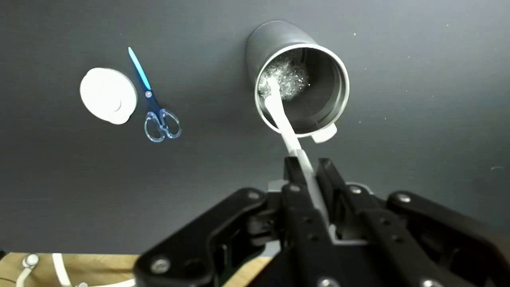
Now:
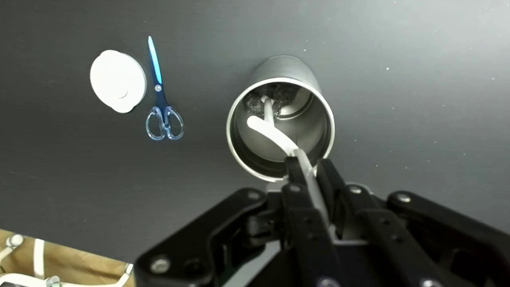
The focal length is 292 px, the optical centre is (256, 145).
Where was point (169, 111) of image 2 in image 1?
[164, 113]
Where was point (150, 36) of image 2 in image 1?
[129, 47]
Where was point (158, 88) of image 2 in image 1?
[149, 94]
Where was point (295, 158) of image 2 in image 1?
moved
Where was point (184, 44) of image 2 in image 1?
[164, 48]
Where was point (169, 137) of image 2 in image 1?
[169, 136]
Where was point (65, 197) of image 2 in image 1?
[84, 210]
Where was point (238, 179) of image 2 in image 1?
[240, 160]
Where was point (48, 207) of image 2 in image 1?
[70, 223]
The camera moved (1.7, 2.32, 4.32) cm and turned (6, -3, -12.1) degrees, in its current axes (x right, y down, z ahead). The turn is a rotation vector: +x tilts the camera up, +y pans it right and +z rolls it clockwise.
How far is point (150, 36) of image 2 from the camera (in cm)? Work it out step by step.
In image 1: (129, 47)
Lens distortion: small
Corrected for the turn = (129, 47) rotated by (-6, 3, 12.1) degrees = (169, 60)
Shift in y = 60 - 36 = 24 px
Pixels from centre = 60 - 145 = -85 px
Depth = (focal length × move down - pixels from centre × move ahead) / shift = (292 × 2.32 - (-85) × 4.32) / 24 = (677.44 - (-367.2)) / 24 = 1044.64 / 24 = 43.5 cm
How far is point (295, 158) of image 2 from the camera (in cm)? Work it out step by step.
In image 1: it moved, so can't triangulate
Estimated depth ≈ 16.4 cm
